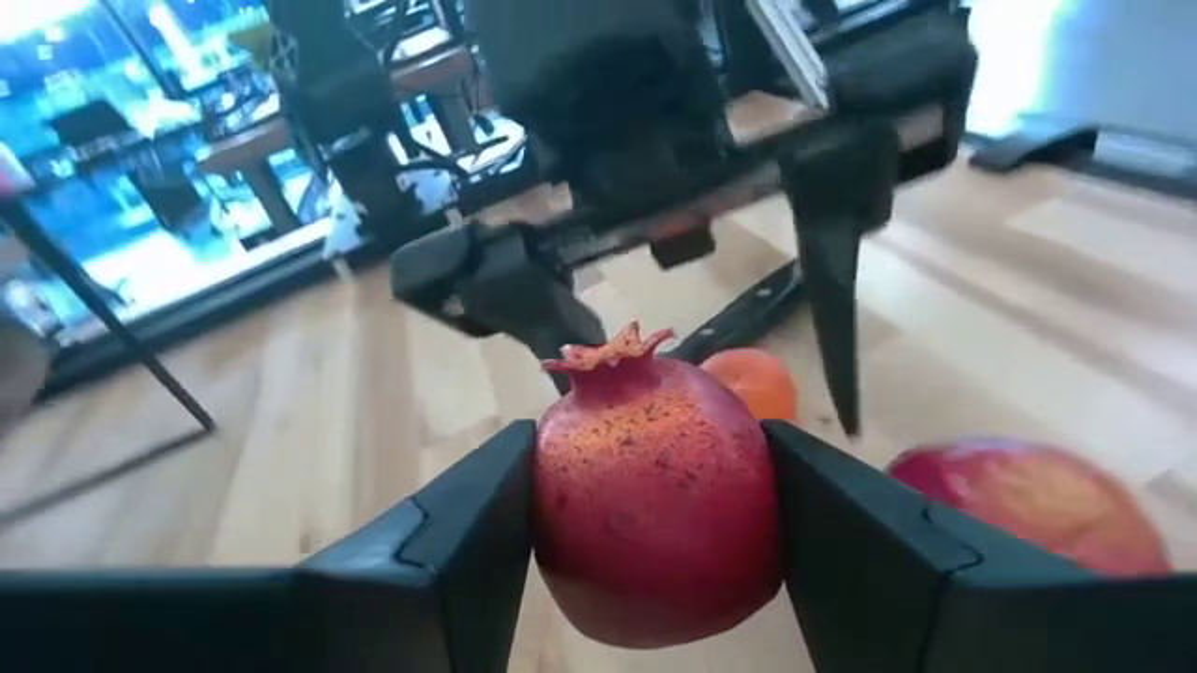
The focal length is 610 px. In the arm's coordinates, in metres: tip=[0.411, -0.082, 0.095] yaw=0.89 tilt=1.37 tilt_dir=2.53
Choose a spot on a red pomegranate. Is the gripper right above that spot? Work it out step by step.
Red pomegranate: pixel (653, 496)
Going straight down, the gripper lands at: (658, 448)
Gap right in the picture ≈ 0.001 m
Gap up in the picture ≈ -0.022 m
Picture right, in the arm's axes = (cos(yaw), sin(yaw)) = (cos(0.89), sin(0.89)) = (0.629, 0.777)
Picture up, in the arm's axes = (-sin(yaw), cos(yaw)) = (-0.777, 0.629)
Move = gap right * picture right + gap up * picture up = 0.001 * (0.629, 0.777) + (-0.022) * (-0.777, 0.629) = (0.018, -0.013) m
Target = tip + move = (0.411, -0.082) + (0.018, -0.013) = (0.429, -0.095) m
Distance to move = sqrt(0.018^2 + (-0.013)^2) = 0.022 m
Lined up (within 0.02 m)? 0.022 >= 0.02, so no
